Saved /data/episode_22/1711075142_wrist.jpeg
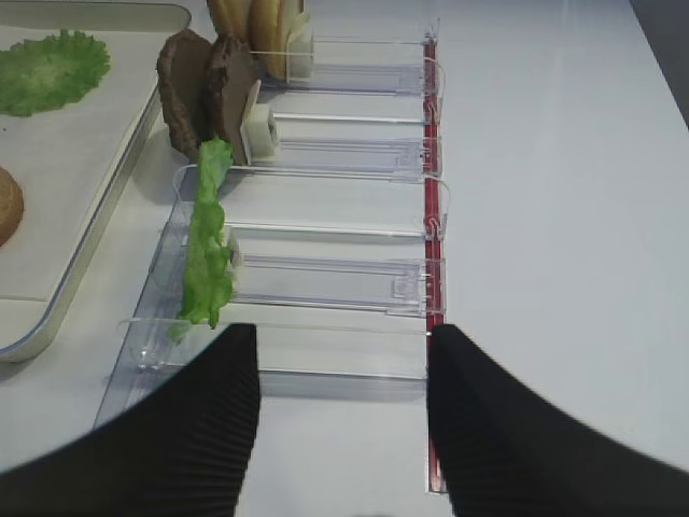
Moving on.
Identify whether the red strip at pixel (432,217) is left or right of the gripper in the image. Hmm, right.
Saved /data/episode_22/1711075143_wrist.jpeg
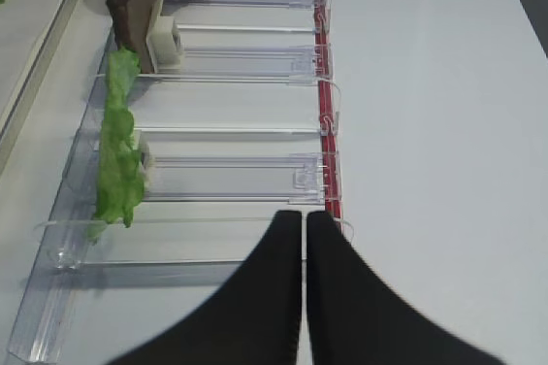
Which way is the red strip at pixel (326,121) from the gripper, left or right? Right, judging by the image.
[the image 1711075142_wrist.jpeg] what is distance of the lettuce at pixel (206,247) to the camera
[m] Looks like 0.252 m.
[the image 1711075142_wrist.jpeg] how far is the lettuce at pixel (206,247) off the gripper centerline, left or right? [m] I'd say 0.067 m to the left.
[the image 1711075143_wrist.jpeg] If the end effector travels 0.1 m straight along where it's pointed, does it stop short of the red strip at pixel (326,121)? Yes
